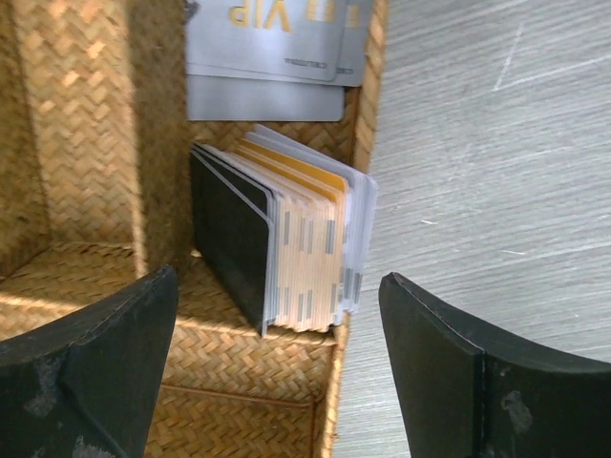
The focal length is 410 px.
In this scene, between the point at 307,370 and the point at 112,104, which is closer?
the point at 112,104

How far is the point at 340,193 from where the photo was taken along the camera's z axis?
0.148 m

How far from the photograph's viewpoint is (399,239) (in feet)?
0.740

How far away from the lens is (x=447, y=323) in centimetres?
9.5

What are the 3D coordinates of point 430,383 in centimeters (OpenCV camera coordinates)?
(3.0, 3.7, 10.0)

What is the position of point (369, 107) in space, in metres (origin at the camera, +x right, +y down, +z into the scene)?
(0.023, -0.044, 0.150)

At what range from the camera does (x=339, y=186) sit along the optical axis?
0.150 metres

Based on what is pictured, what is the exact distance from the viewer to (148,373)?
116mm

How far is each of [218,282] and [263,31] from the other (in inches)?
4.72

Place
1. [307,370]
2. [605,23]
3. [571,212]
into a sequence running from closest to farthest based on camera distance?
[605,23], [571,212], [307,370]

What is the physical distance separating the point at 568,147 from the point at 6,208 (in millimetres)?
281

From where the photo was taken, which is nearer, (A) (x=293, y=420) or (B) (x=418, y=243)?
(B) (x=418, y=243)

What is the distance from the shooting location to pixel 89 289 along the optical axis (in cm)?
19.7

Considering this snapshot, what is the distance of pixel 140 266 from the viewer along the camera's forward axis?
0.171 meters

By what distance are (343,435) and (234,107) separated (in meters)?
0.228

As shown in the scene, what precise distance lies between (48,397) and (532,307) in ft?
0.794

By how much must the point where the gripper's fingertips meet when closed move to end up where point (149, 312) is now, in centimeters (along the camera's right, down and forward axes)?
(-3.5, 0.7, -3.3)

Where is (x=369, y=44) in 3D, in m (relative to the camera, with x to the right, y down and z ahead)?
(0.022, -0.064, 0.145)

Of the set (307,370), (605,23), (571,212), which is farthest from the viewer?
(307,370)

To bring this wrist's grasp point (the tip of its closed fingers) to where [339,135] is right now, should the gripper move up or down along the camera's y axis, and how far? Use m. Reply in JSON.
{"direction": "up", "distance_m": 0.063}

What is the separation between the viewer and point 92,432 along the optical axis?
0.082 m

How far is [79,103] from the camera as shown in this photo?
20.5 centimetres

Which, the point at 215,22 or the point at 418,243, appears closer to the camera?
the point at 215,22

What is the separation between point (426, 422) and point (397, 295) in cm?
3.7

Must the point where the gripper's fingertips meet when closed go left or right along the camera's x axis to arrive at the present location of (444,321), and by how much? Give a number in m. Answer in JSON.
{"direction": "right", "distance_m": 0.042}

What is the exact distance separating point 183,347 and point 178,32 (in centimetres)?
18.6

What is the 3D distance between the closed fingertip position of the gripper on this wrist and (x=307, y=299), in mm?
18
